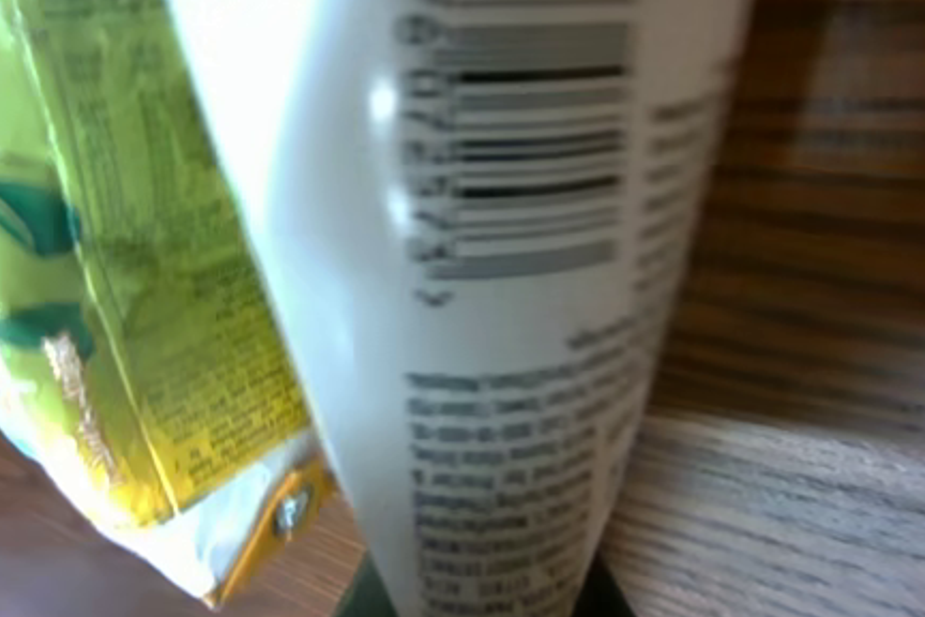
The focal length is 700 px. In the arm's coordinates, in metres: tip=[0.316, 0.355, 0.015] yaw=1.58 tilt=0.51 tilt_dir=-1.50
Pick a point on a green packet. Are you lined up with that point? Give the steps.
Green packet: pixel (7, 133)
Where the gripper would land: (558, 426)
Error right in the picture ~ -0.057 m
Error up in the picture ~ 0.052 m
Picture right, in the arm's axes = (cos(yaw), sin(yaw)) = (cos(1.58), sin(1.58)) = (-0.009, 1.000)
Picture up, in the arm's axes = (-sin(yaw), cos(yaw)) = (-1.000, -0.009)
Move = error right * picture right + error up * picture up = -0.057 * (-0.009, 1.000) + 0.052 * (-1.000, -0.009) = (-0.051, -0.057) m
New position = tip + move = (0.316, 0.355) + (-0.051, -0.057) = (0.265, 0.298) m
Length of the move = sqrt((-0.051)**2 + (-0.057)**2) = 0.076 m
Lined up (within 0.02 m)? 0.076 >= 0.02, so no
